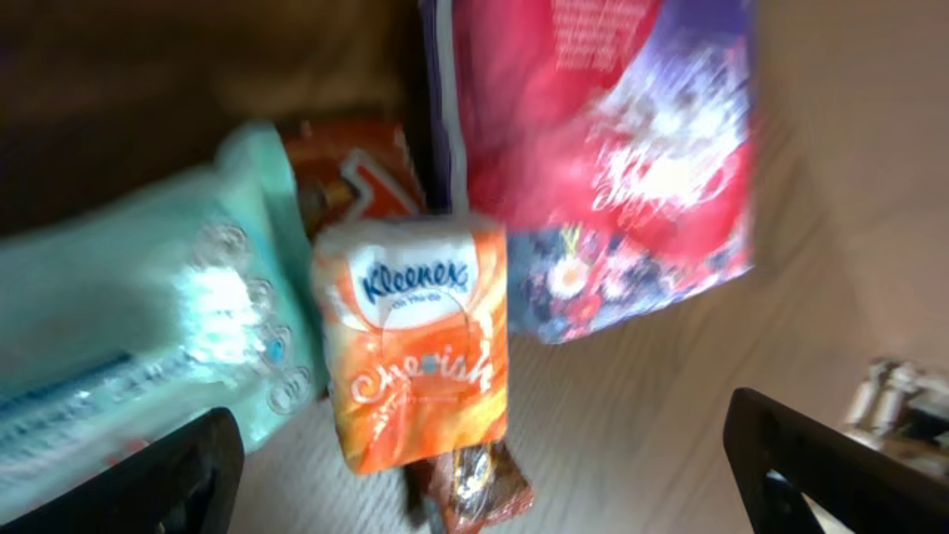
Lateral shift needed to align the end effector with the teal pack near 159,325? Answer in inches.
My estimate is 2.8 in left.
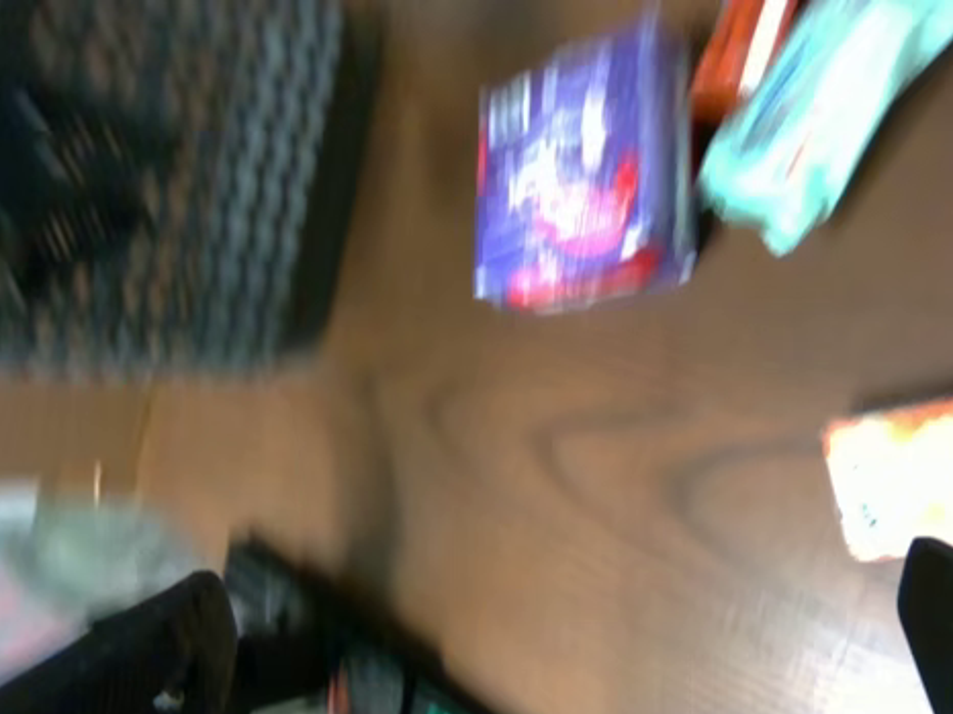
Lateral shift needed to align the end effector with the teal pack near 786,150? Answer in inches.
My estimate is 4.0 in right.
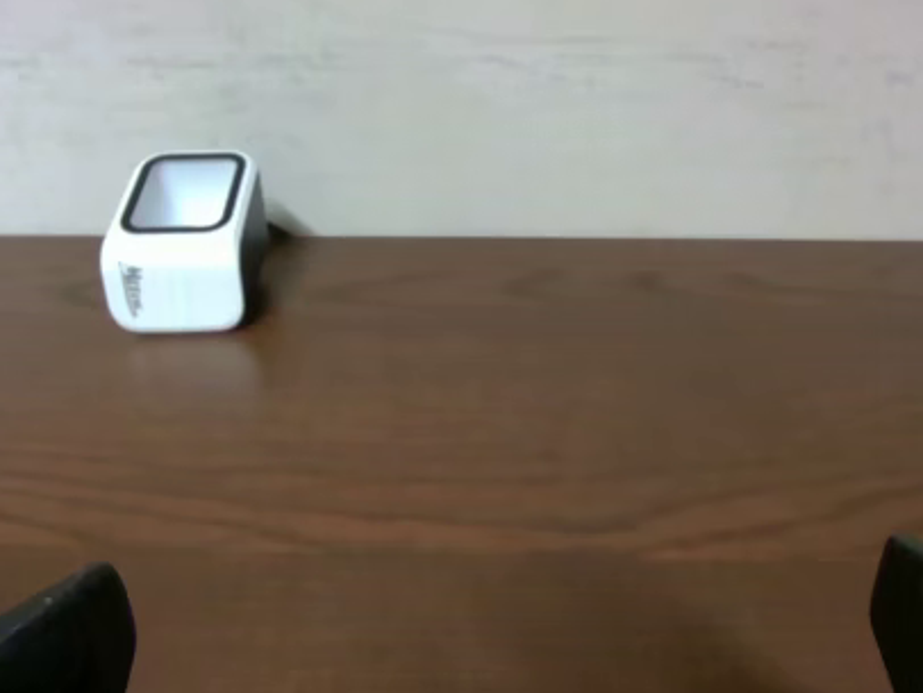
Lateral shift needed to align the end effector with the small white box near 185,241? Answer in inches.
My estimate is 7.4 in left.
